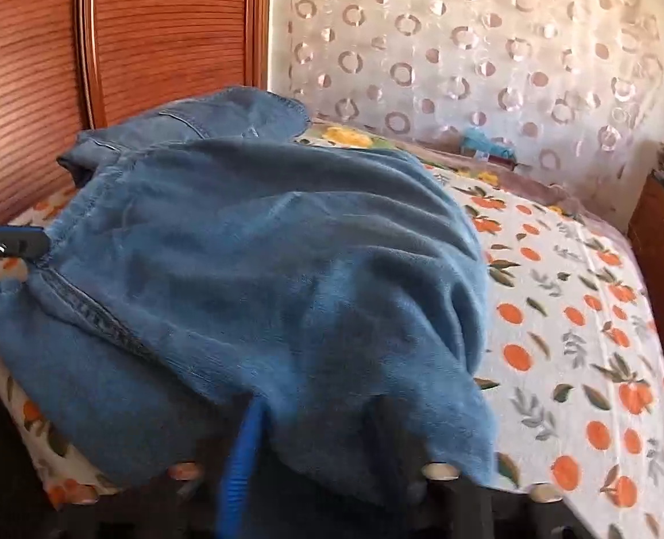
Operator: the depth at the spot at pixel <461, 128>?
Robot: 2.01 meters
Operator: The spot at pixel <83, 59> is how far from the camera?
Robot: 0.66 meters
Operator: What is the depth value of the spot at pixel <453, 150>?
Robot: 2.10 meters
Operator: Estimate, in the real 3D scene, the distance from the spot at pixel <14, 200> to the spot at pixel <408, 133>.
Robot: 2.10 meters
